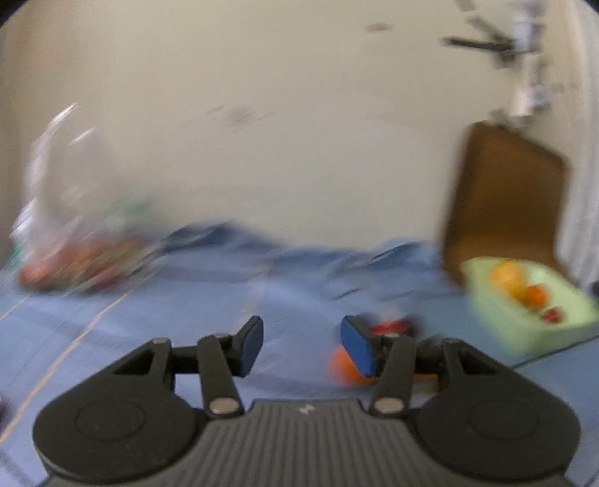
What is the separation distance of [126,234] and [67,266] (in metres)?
0.094

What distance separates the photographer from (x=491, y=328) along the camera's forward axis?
0.264m

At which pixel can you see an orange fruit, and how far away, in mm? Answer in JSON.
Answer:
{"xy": [342, 369], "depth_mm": 192}

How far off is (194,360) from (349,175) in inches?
14.31

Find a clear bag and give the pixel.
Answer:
[75, 232]

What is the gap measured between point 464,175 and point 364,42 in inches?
10.18

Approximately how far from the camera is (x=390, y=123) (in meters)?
0.367

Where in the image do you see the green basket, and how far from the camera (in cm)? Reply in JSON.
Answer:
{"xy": [498, 318], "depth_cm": 25.1}

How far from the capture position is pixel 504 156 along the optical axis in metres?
0.363

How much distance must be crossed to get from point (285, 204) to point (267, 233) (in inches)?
2.13

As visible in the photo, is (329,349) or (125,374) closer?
(125,374)

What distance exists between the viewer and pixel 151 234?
34.7 cm

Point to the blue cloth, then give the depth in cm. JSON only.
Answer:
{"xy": [168, 318], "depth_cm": 24.7}

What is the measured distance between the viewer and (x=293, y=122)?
36.0 centimetres

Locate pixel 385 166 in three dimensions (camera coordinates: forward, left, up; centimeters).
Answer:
(39.4, -11.8, 13.8)

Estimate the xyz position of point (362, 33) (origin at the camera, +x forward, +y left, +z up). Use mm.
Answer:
(306, -82, 333)

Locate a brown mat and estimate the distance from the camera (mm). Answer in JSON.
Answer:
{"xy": [505, 194], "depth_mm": 395}

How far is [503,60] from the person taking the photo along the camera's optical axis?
31.5 centimetres

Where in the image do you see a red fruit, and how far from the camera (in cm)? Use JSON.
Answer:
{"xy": [391, 326], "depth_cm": 23.0}

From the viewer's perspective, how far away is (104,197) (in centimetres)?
27.6

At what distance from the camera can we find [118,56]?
278mm

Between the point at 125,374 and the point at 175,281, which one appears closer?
the point at 125,374

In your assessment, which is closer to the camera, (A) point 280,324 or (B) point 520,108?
(A) point 280,324
